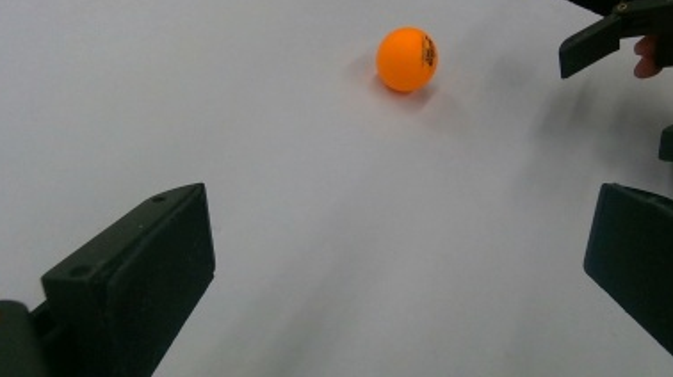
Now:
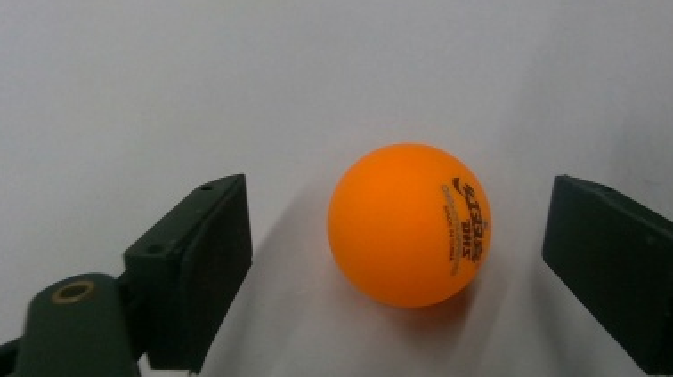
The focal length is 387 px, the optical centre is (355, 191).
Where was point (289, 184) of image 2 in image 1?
[355, 54]
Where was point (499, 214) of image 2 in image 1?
[444, 80]
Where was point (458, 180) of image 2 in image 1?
[428, 39]
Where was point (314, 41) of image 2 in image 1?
[366, 2]
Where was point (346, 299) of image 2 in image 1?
[378, 93]
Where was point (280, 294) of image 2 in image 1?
[352, 86]
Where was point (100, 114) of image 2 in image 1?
[268, 13]
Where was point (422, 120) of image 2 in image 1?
hidden
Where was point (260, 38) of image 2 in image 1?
out of view
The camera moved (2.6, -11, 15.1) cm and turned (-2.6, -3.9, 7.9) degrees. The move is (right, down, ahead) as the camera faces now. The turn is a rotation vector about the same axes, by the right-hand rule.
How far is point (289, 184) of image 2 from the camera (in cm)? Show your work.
In image 1: (355, 54)
Lens distortion: small
Without the rotation = (355, 54) rotated by (2.6, 3.9, -7.9) degrees = (361, 33)
Disparity in y = 33 - 184 = -151 px
Pixels from centre = 33 - 191 = -158 px
Depth = (focal length * move down - pixels from centre * move ahead) / disparity = (387 * (-11) - (-158) * 15.1) / (-151) = (-4257 - (-2385.8)) / (-151) = -1871.2 / (-151) = 12.4 cm
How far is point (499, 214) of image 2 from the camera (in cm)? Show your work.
In image 1: (444, 80)
Lens distortion: small
Without the rotation = (444, 80) rotated by (2.6, 3.9, -7.9) degrees = (456, 45)
Disparity in y = 45 - 214 = -169 px
Pixels from centre = 45 - 191 = -146 px
Depth = (focal length * move down - pixels from centre * move ahead) / disparity = (387 * (-11) - (-146) * 15.1) / (-169) = (-4257 - (-2204.6)) / (-169) = -2052.4 / (-169) = 12.1 cm
